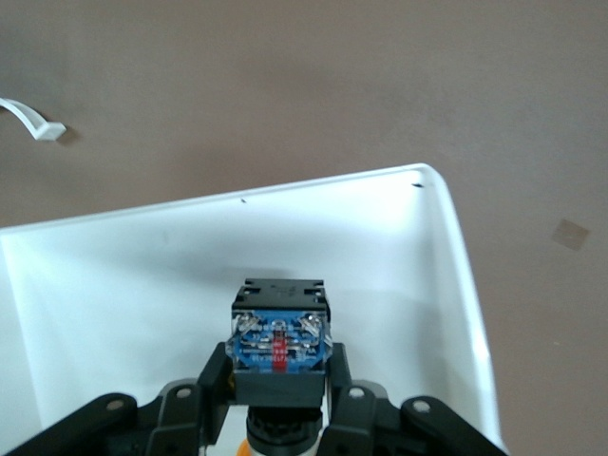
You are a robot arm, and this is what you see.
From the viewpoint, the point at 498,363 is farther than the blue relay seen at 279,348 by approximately 26.5cm.
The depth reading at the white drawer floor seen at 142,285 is 22.0cm.
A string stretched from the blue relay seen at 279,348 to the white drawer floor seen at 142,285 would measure 12.6cm.
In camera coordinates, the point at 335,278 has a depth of 20.2cm.
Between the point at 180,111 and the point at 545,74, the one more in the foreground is the point at 545,74.
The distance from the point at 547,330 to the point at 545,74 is 26.1cm.
